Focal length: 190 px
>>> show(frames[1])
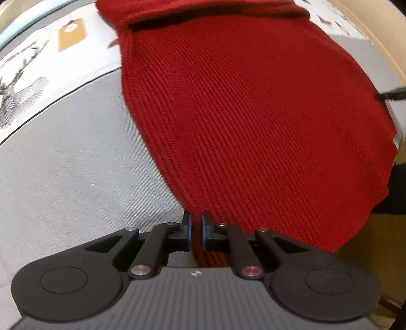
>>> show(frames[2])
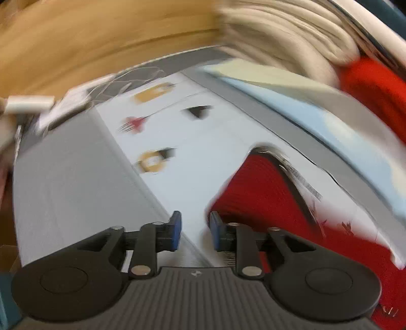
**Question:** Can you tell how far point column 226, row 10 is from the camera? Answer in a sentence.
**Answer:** Measured from the camera, point column 226, row 10 is 57.2 cm away.

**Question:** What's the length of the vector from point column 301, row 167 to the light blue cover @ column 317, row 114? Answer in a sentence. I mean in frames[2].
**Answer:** The distance from point column 301, row 167 to the light blue cover @ column 317, row 114 is 20.5 cm.

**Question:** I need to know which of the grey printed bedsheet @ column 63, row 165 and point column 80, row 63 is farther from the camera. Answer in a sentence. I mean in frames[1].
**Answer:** Between point column 80, row 63 and the grey printed bedsheet @ column 63, row 165, the one that lies farther from the camera is point column 80, row 63.

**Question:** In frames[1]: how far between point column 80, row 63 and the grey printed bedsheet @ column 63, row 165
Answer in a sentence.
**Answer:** Taking depth into account, point column 80, row 63 and the grey printed bedsheet @ column 63, row 165 are 16.3 cm apart.

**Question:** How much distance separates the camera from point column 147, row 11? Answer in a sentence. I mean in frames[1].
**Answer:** From the look of it, point column 147, row 11 is 20.4 cm from the camera.

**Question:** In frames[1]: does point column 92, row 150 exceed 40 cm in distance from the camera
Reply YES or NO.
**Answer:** NO

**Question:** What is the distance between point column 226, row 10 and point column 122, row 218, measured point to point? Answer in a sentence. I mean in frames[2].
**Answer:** Point column 226, row 10 and point column 122, row 218 sit about 83.4 cm from each other.

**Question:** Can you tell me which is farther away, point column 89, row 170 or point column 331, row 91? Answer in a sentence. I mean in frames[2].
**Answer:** Between point column 331, row 91 and point column 89, row 170, the one that lies farther from the camera is point column 331, row 91.

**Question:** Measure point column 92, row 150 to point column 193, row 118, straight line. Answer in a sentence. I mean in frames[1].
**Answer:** The distance from point column 92, row 150 to point column 193, row 118 is 11.1 cm.

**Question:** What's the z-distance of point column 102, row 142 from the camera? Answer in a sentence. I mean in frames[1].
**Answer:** Point column 102, row 142 lies at roughly 18.0 cm from the camera.

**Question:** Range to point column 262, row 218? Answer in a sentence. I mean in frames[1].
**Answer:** Measured from the camera, point column 262, row 218 is 16.2 cm away.

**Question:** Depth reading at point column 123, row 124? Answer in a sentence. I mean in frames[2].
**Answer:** Point column 123, row 124 appears at a camera distance of 42.1 cm.

